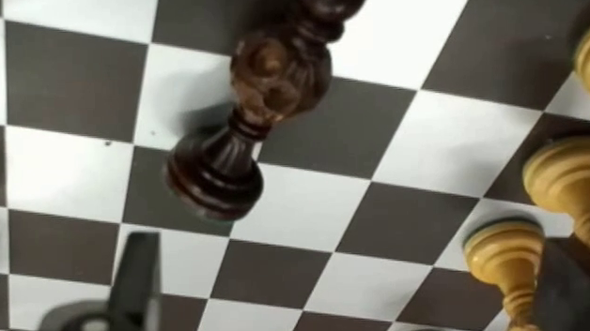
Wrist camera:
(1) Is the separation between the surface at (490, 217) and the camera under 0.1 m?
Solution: no
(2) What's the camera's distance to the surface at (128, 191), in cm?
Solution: 22.9 cm, roughly.
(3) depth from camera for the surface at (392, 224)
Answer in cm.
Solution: Roughly 25.0 cm.
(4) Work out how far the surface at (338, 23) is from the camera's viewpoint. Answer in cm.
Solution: Maybe 16.8 cm.
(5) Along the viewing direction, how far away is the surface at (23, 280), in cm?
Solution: The camera is 25.9 cm from the surface at (23, 280).
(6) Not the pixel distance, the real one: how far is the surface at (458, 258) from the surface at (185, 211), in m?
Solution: Close to 0.105 m.
